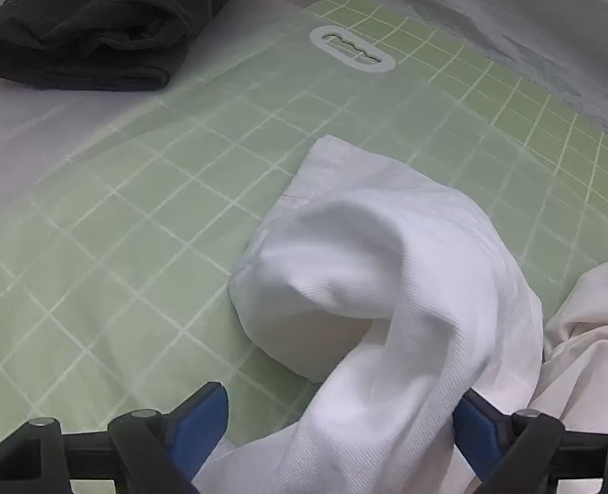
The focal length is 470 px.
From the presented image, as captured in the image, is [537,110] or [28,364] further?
[537,110]

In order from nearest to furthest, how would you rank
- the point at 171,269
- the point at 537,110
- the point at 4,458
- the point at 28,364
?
1. the point at 4,458
2. the point at 28,364
3. the point at 171,269
4. the point at 537,110

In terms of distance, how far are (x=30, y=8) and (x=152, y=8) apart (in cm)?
12.4

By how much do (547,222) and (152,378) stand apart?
12.43 inches

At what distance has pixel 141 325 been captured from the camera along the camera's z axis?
0.261 m

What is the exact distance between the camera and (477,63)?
18.81 inches

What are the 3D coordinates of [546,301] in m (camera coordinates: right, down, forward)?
(0.173, 0.037, 0.303)

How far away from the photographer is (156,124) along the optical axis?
358 mm

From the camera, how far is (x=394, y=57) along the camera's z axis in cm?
45.9

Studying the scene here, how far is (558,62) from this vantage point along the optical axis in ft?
1.481

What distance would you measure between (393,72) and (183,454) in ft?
1.382

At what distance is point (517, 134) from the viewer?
1.352 ft

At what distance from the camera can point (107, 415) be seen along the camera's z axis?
8.98 inches

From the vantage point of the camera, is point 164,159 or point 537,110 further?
point 537,110

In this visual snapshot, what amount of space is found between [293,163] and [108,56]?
0.647 feet

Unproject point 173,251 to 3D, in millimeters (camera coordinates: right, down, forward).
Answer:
(-83, 2, 293)

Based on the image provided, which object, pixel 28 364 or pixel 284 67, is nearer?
pixel 28 364

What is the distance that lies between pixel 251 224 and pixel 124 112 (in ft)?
0.531

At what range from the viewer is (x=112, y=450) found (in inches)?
3.30

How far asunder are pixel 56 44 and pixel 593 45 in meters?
0.537

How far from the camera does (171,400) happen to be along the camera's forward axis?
0.238 meters

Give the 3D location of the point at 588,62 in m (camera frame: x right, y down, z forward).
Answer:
(0.312, -0.214, 0.427)

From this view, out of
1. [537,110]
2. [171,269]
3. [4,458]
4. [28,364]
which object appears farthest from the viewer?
[537,110]
